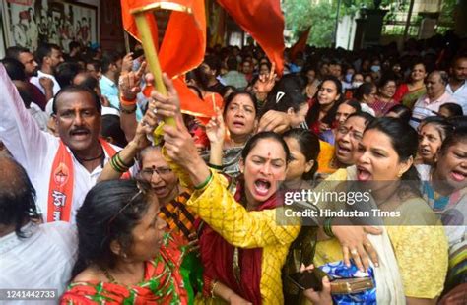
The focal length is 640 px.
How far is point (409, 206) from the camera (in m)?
1.89
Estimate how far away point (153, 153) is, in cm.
227.6
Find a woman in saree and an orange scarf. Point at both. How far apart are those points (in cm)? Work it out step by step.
Woman in saree: pixel (236, 130), depth: about 289.8 cm
Orange scarf: pixel (66, 183), depth: about 216.8 cm
Difference across the image: about 61.8 cm
Depth difference = 289.8 - 216.8 = 73.0 cm
Distance = sqrt(difference across the image^2 + depth difference^2) = sqrt(61.8^2 + 73.0^2) = 95.6 cm
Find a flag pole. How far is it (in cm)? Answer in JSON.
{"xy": [151, 54], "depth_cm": 167.8}
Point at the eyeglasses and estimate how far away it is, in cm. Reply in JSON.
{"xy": [124, 208], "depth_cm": 175.8}
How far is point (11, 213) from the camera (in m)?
1.67
